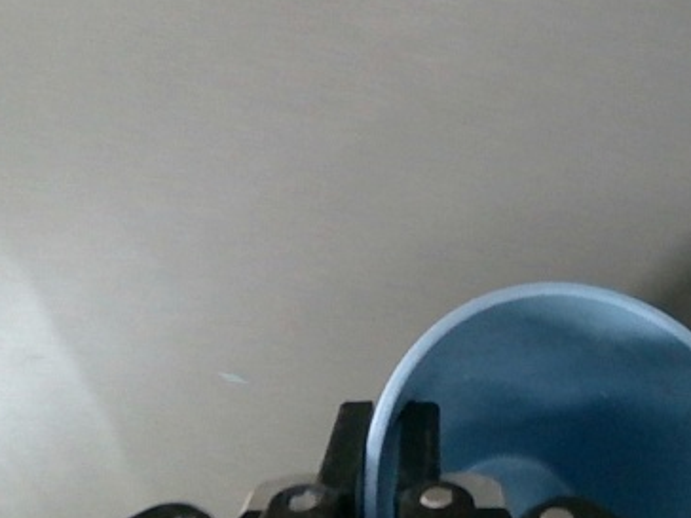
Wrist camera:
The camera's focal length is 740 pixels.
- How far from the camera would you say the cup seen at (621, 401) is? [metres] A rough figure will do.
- Relative to the camera, the cup seen at (621, 401) sits at a depth of 0.18 m.
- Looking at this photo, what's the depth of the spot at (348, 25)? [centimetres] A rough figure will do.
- The camera is separated from the spot at (348, 25) by 23 cm.
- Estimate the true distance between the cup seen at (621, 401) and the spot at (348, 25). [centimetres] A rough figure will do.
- The actual distance between the cup seen at (621, 401) and the spot at (348, 25) is close to 14 cm.
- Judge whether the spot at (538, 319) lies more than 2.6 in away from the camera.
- yes
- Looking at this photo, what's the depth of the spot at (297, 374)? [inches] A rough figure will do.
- The camera sees the spot at (297, 374) at a depth of 12 in.
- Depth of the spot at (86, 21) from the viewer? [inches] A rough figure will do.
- The distance between the lens and the spot at (86, 21) is 12 in.
